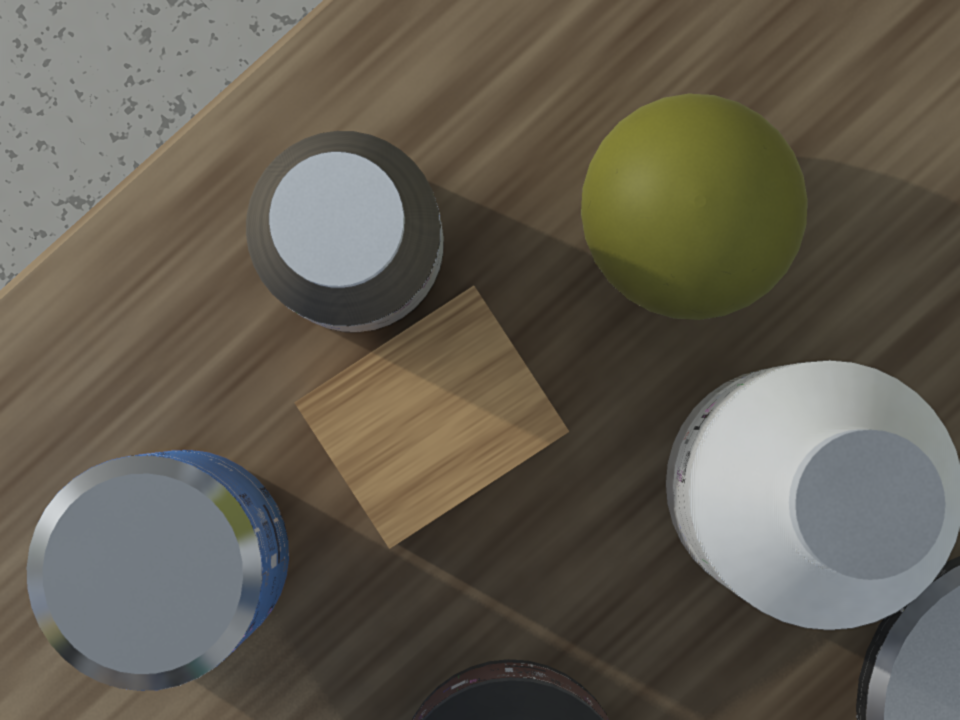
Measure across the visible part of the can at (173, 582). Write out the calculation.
True span ~ 5.3 cm
Edge pixels: (74, 478), (235, 648)
Span in the image = sqrt((235 - 74)**2 + (648 - 478)**2) = 234 px
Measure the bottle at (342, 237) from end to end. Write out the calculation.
True span ~ 4.5 cm
Edge pixels: (297, 312), (397, 148)
Span in the image = sqrt((397 - 297)**2 + (312 - 148)**2) = 192 px
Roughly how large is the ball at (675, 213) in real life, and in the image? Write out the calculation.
True span ~ 5.6 cm
Edge pixels: (589, 248), (798, 165)
Span in the image = sqrt((798 - 589)**2 + (248 - 165)**2) = 225 px
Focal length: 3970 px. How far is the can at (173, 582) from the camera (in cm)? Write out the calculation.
Depth = focal length * true span / span in the image = 3970 * 5.3 / 234 = 89.9 cm
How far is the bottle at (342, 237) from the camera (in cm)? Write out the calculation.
Depth = focal length * true span / span in the image = 3970 * 4.5 / 192 = 93.0 cm
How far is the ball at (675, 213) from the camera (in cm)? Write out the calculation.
Depth = focal length * true span / span in the image = 3970 * 5.6 / 225 = 98.8 cm
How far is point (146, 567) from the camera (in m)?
0.889
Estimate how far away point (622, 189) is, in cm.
97.4
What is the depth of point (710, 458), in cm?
88.0
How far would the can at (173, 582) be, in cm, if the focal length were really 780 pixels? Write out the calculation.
Depth = focal length * true span / span in the image = 780 * 5.3 / 234 = 17.7 cm
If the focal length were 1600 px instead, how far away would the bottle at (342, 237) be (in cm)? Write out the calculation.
Depth = focal length * true span / span in the image = 1600 * 4.5 / 192 = 37.5 cm
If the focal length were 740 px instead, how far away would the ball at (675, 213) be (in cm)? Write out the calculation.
Depth = focal length * true span / span in the image = 740 * 5.6 / 225 = 18.4 cm
